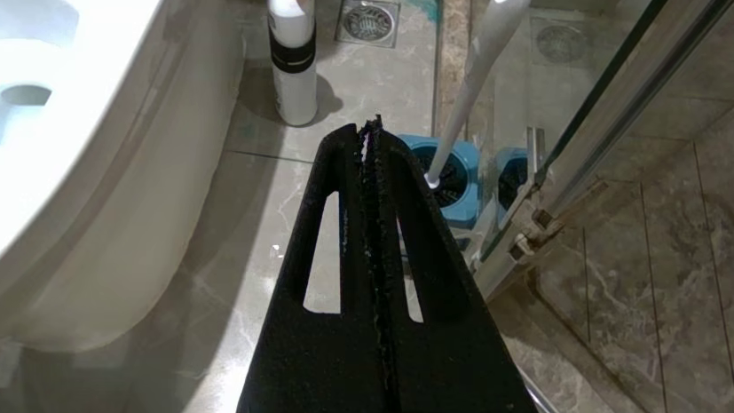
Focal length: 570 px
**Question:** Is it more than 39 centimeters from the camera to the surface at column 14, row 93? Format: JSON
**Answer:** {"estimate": true}

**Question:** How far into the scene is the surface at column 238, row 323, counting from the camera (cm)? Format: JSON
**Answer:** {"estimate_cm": 71.9}

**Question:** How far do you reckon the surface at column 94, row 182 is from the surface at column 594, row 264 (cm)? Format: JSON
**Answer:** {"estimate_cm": 61.8}

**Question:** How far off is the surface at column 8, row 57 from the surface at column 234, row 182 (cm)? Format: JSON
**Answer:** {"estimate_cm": 34.2}

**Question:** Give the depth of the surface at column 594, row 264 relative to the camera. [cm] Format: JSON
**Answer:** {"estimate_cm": 77.0}

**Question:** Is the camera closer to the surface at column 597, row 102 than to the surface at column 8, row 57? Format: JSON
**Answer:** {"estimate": true}

